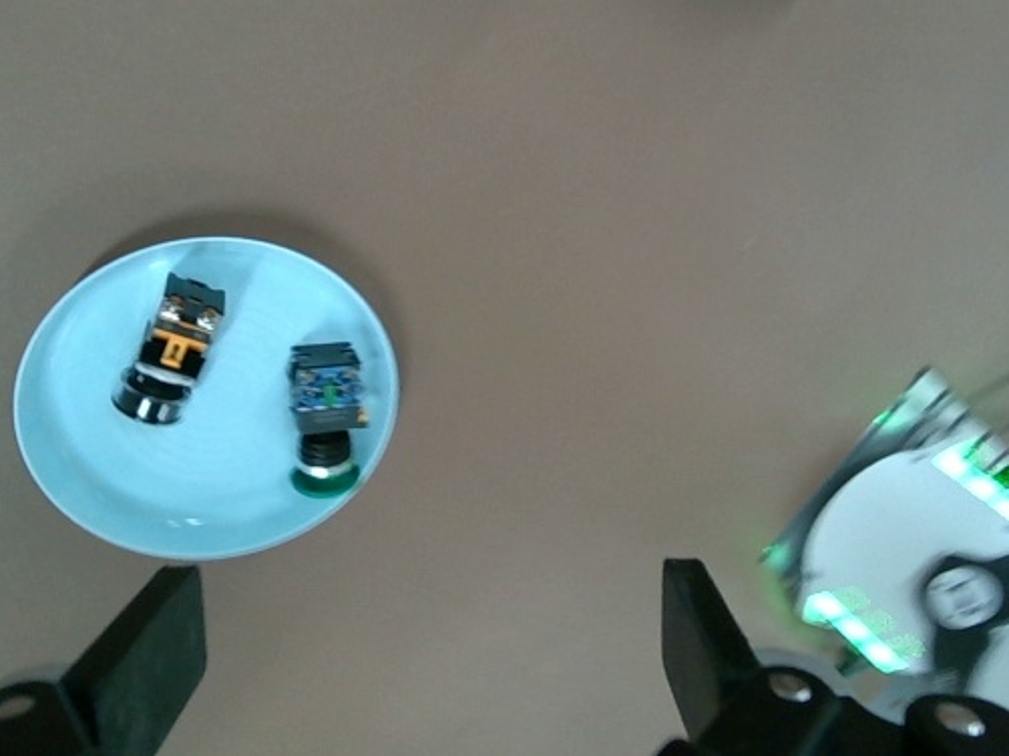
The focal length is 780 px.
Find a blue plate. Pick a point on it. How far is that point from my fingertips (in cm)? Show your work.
Where the fingertips would meet: pixel (437, 576), depth ≈ 16.4 cm
Blue plate: pixel (195, 489), depth ≈ 43.2 cm
Forward = object depth − fingertip depth = 43.2 − 16.4 = 26.8 cm
Right of the fingertips ≈ -15.1 cm
Down from the fingertips ≈ 5.3 cm
Distance = √(forward² + right² + down²) = √(26.8² + (-15.1)² + 5.3²) = 31.2 cm
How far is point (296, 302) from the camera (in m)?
0.410
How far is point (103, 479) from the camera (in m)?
0.411
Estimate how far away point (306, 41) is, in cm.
36.9
